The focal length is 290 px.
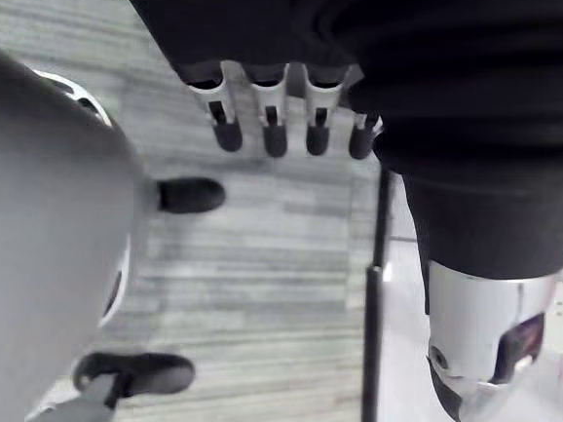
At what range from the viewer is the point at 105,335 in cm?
55.9

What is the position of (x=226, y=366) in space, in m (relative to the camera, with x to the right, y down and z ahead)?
(-0.111, 0.317, 0.608)

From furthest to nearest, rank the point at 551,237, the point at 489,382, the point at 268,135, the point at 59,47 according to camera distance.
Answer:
1. the point at 59,47
2. the point at 268,135
3. the point at 489,382
4. the point at 551,237

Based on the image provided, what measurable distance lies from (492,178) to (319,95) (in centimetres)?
9.8

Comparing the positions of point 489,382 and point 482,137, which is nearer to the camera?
point 482,137

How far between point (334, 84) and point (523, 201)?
0.306ft

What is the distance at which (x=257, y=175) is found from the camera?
623 mm

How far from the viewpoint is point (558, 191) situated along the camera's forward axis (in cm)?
6.0

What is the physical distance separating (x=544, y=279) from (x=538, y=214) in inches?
0.95

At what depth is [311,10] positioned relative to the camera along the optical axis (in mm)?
63

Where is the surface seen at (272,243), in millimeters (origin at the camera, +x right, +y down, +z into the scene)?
(-18, 68, 624)

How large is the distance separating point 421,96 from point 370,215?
65.1 cm

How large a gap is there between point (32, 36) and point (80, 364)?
0.585 metres

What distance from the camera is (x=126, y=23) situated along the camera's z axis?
0.575 meters

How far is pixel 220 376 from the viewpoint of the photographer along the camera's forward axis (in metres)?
0.605

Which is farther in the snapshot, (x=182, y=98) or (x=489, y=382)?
(x=182, y=98)

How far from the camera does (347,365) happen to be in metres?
0.667

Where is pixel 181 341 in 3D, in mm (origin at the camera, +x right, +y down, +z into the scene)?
(-194, 255, 589)

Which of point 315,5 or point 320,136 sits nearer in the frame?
point 315,5

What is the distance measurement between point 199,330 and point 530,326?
23.53 inches

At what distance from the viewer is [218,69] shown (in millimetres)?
113

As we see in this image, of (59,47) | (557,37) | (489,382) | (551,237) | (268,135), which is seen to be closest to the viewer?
(557,37)

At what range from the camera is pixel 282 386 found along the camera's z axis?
63.4 centimetres
